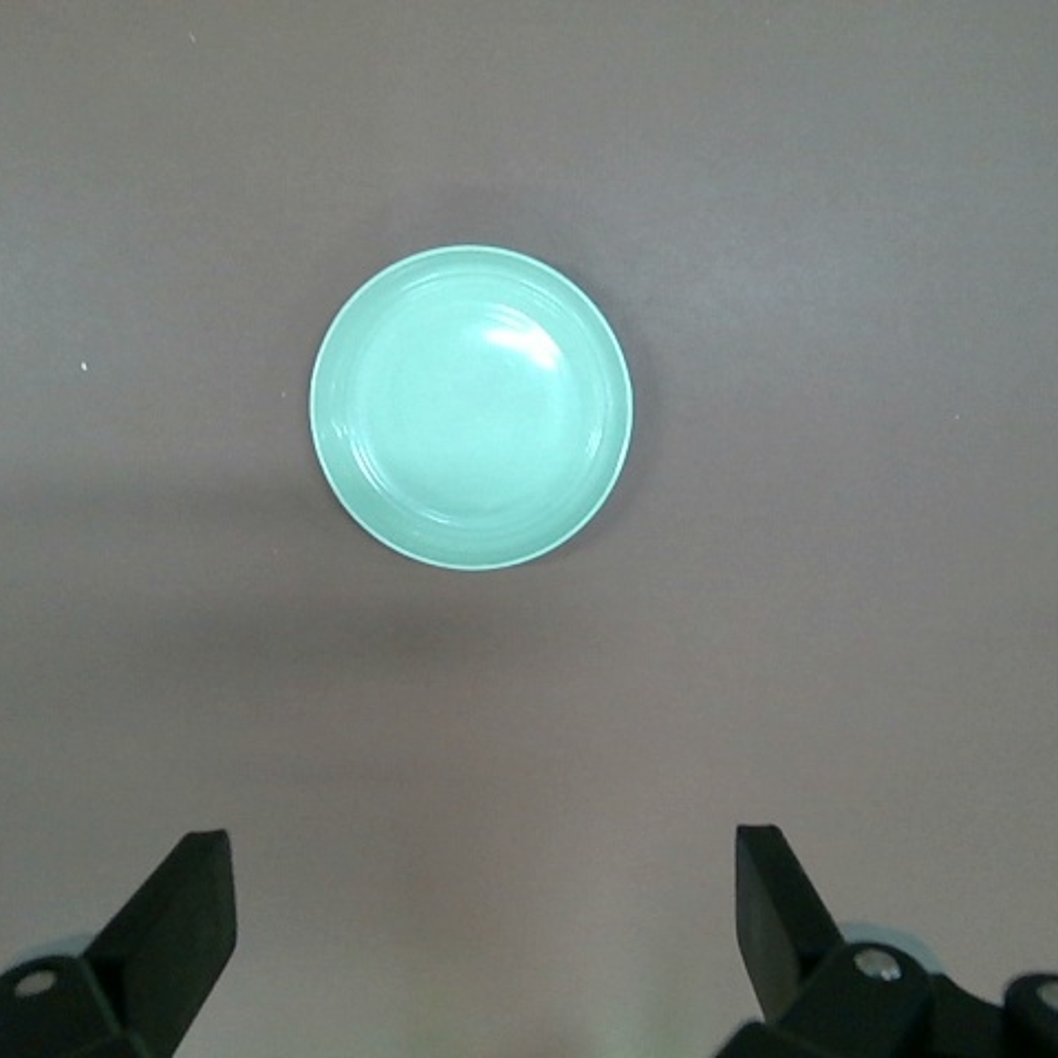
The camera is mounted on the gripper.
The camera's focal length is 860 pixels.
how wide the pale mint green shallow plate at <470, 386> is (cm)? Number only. 19.9
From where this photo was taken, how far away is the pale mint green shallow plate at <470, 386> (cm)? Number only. 54.2
